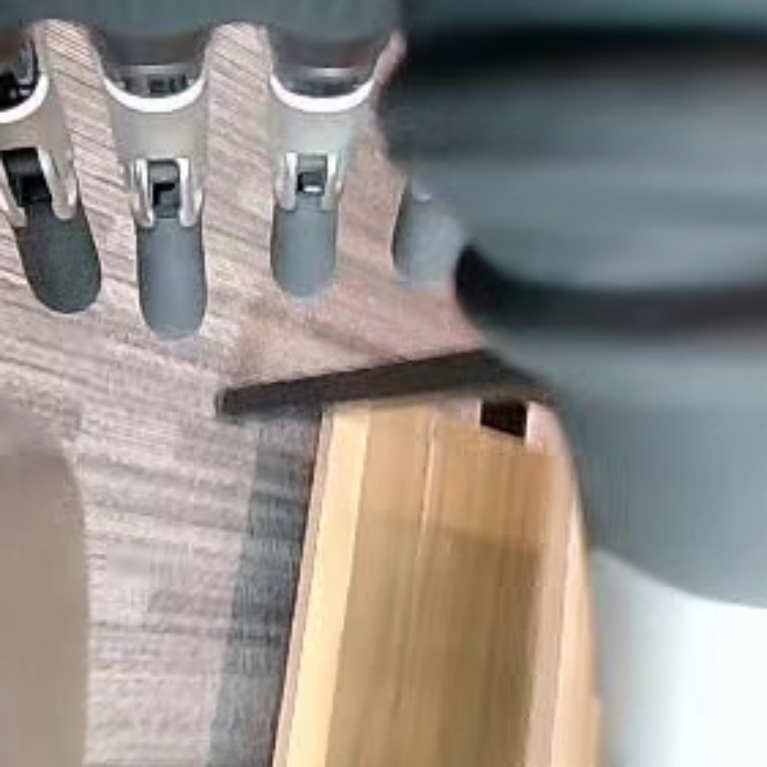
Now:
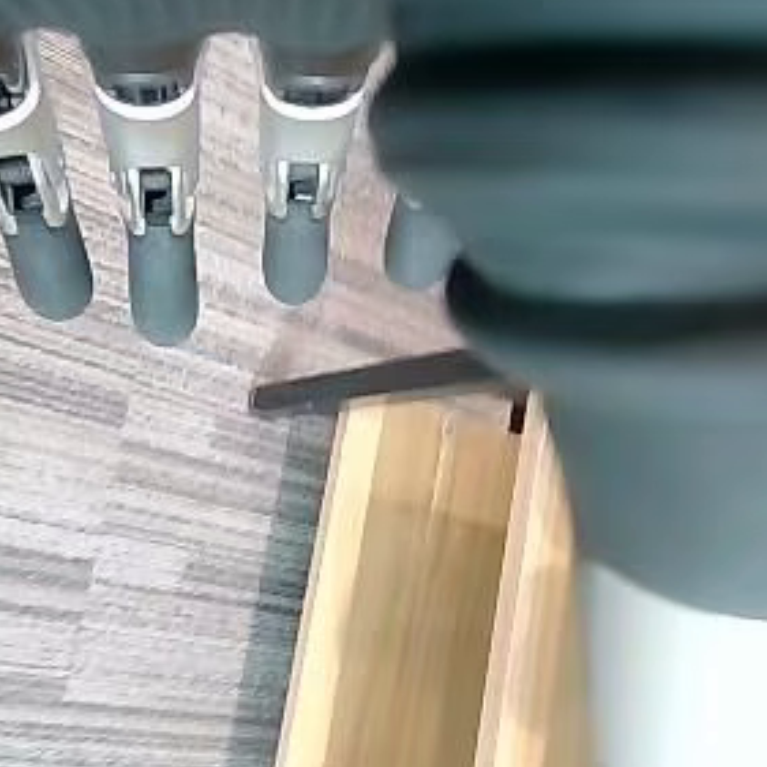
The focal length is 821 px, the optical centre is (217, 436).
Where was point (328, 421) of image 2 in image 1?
[306, 427]
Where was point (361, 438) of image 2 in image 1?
[347, 445]
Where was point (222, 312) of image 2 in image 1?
hidden
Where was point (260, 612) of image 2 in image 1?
[233, 641]
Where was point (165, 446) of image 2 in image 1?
[125, 459]
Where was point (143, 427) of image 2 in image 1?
[99, 438]
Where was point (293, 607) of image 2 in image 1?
[270, 632]
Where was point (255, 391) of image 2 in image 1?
[223, 394]
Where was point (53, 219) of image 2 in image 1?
moved
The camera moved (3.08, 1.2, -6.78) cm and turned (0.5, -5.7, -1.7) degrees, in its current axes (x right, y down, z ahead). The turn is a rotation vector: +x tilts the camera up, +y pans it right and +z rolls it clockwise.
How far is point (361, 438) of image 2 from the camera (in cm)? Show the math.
Same point in image 1: (347, 445)
Lens distortion: small
Without the rotation = (347, 445) rotated by (-0.5, 5.7, 1.7) degrees = (432, 458)
Disparity in x = 432 - 361 = 71 px
Pixels from centre = 432 - 217 = 215 px
Depth = (focal length * move right - pixels from centre * move ahead) / disparity = (821 * 3.08 - 215 * (-6.78)) / 71 = (2528.68 - (-1457.7)) / 71 = 3986.38 / 71 = 56.1 cm
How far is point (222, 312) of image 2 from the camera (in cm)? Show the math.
Same point in image 1: hidden, so can't triangulate
Estimated depth ~ 62.7 cm
